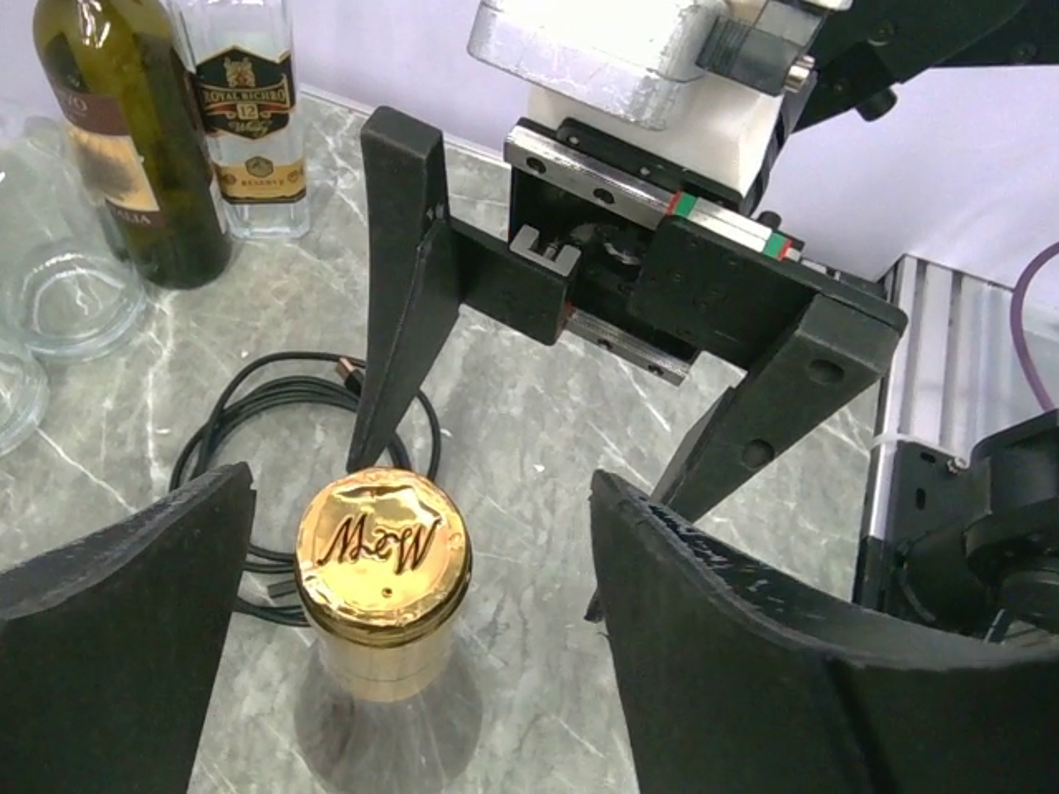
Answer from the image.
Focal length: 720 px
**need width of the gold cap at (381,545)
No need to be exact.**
1 in

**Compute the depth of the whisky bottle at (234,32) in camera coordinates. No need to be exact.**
16 in

